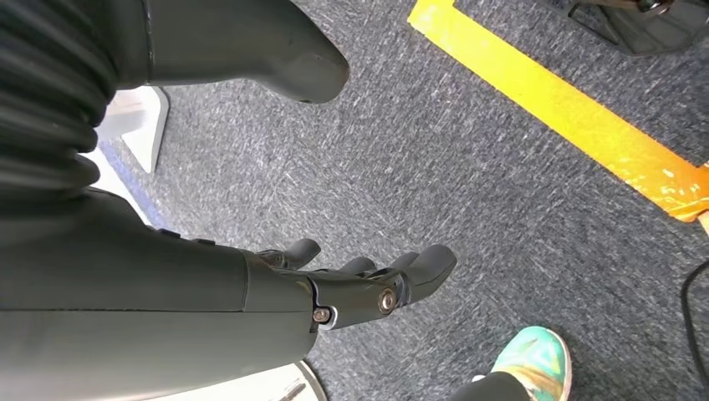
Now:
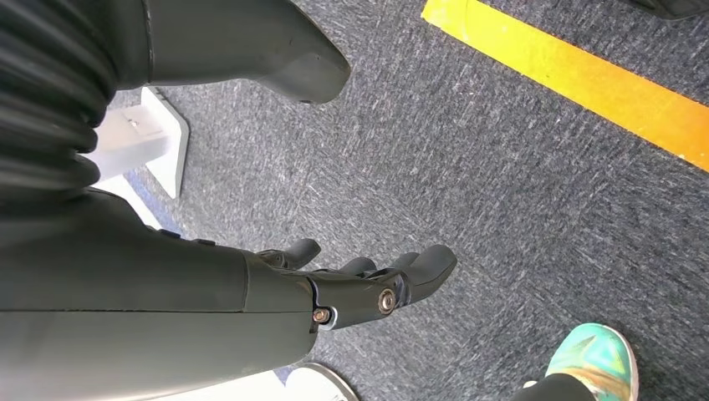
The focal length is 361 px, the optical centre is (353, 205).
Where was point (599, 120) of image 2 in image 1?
[562, 141]
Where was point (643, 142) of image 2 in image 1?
[597, 165]
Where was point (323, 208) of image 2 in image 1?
[299, 197]
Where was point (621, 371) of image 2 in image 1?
[557, 371]
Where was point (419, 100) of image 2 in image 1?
[399, 102]
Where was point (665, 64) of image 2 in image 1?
[623, 96]
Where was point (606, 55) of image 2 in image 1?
[573, 81]
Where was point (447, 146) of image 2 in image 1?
[422, 150]
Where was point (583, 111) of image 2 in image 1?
[548, 130]
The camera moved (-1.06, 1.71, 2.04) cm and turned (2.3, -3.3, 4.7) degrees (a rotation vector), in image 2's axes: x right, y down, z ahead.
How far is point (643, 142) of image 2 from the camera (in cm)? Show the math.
Same point in image 1: (597, 165)
Lens distortion: small
Without the rotation = (597, 165) rotated by (-2.3, 3.3, -4.7) degrees = (623, 157)
Disparity in x = 623 - 643 = -20 px
Pixels from centre = 623 - 353 = 270 px
Depth = (focal length · move right - pixels from centre · move ahead) / disparity = (361 · (-1.06) - 270 · 2.04) / (-20) = (-382.66 - 550.8) / (-20) = -933.46 / (-20) = 46.7 cm
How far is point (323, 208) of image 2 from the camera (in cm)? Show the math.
Same point in image 1: (299, 197)
Lens distortion: small
Without the rotation = (299, 197) rotated by (-2.3, 3.3, -4.7) degrees = (320, 215)
Disparity in y = 215 - 208 = 7 px, too small to triangulate
Depth ≈ 85.0 cm
